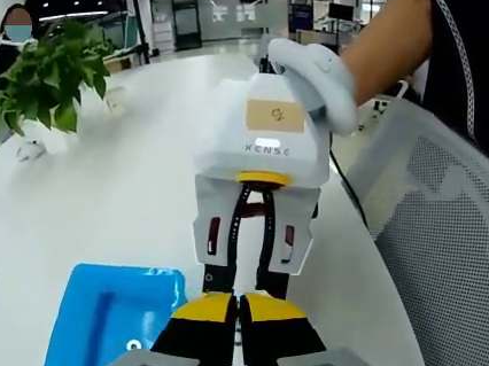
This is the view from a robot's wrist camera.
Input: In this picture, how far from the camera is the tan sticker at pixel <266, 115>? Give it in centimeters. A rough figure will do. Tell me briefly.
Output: The range from the camera to the tan sticker at pixel <266, 115> is 10 centimeters.
